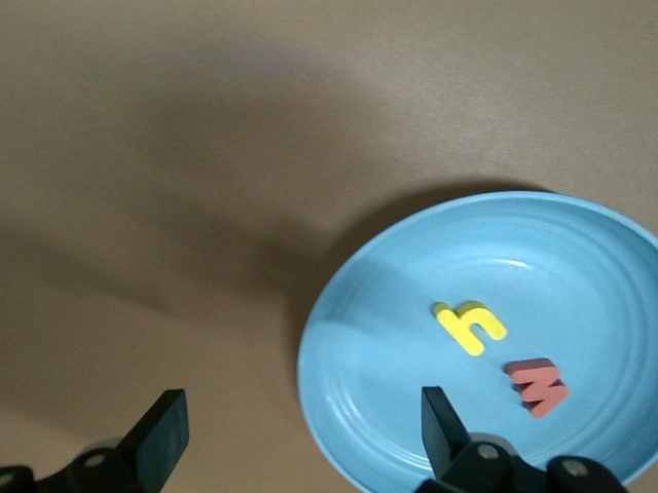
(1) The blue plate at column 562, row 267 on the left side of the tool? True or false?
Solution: False.
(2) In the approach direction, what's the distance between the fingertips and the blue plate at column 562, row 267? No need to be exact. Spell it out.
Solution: Thirty-eight millimetres.
